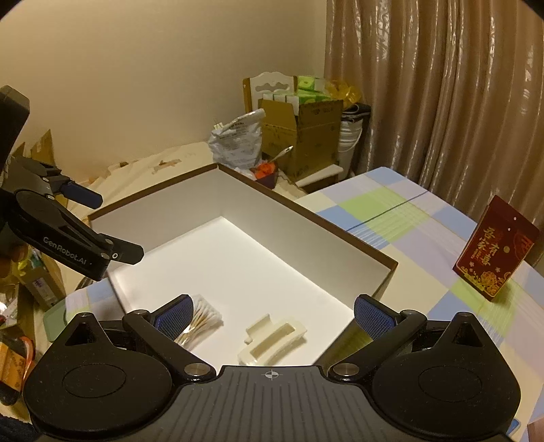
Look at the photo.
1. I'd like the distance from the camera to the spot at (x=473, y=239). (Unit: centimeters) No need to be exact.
33 centimeters
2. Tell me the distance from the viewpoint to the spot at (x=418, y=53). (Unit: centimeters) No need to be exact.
98 centimeters
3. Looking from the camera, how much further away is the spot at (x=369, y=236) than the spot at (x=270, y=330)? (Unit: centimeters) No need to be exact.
17 centimeters
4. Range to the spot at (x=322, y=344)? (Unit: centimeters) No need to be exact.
30 centimeters
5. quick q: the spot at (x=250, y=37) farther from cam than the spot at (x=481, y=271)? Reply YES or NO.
YES
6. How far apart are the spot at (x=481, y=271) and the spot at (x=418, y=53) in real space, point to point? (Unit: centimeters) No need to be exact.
137 centimeters
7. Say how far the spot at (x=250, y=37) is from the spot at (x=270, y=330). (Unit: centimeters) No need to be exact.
179 centimeters
